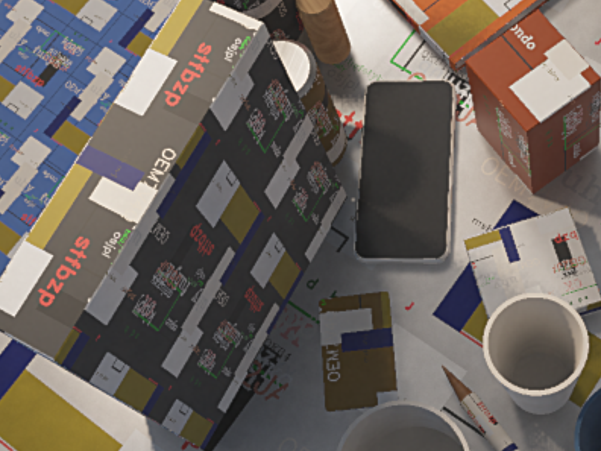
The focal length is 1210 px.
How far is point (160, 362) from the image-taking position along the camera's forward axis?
763 millimetres

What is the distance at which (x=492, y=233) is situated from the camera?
0.88 m

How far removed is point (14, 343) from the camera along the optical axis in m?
0.96

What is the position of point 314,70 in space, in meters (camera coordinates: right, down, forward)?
(0.010, -0.108, 0.839)

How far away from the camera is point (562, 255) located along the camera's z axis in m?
0.86

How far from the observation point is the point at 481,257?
877 mm

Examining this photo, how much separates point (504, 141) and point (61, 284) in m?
0.37

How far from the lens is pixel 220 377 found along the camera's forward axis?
2.844ft

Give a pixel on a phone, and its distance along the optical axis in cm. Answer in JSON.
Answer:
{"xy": [405, 172], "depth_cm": 93.2}

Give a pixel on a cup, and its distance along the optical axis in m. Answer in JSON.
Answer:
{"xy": [536, 350], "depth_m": 0.861}

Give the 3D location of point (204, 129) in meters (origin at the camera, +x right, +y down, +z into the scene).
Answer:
(-0.054, -0.054, 0.680)

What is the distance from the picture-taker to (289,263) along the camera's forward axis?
0.89 m

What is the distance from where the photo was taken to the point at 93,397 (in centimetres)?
93.2
